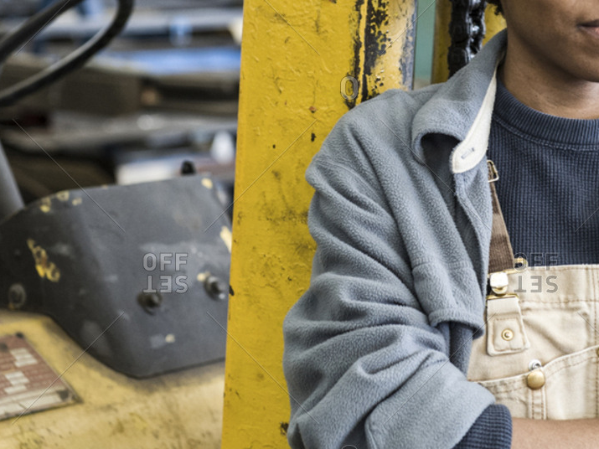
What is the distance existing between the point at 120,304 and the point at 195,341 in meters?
0.13

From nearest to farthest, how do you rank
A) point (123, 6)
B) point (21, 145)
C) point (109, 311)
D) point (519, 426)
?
point (519, 426), point (109, 311), point (123, 6), point (21, 145)

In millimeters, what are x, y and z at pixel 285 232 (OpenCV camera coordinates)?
(-16, 9, 1605)

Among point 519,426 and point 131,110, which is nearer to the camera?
point 519,426

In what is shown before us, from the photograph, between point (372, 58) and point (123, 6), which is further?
point (123, 6)

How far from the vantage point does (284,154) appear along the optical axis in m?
1.59

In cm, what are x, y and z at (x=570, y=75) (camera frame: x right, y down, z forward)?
(27, -15, 137)

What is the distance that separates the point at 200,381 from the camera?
78.3 inches

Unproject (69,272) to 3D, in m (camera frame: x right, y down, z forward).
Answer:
(-0.32, 0.07, 1.95)

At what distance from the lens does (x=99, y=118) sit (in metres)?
5.50

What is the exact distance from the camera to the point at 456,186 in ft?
4.34

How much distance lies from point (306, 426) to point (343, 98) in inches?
17.7

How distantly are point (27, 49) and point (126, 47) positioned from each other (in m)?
0.90

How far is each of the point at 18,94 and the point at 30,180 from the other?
90.2 inches

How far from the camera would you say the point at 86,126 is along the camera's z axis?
527 centimetres

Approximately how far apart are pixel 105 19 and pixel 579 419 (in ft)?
19.7

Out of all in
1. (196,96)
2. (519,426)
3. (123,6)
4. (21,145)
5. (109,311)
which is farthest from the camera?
(196,96)

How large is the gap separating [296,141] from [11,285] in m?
0.62

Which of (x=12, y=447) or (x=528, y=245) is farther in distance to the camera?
(x=12, y=447)

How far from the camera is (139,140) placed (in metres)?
5.03

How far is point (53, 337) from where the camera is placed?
76.0 inches

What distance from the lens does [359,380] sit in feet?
4.00

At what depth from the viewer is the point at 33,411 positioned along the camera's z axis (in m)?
1.81
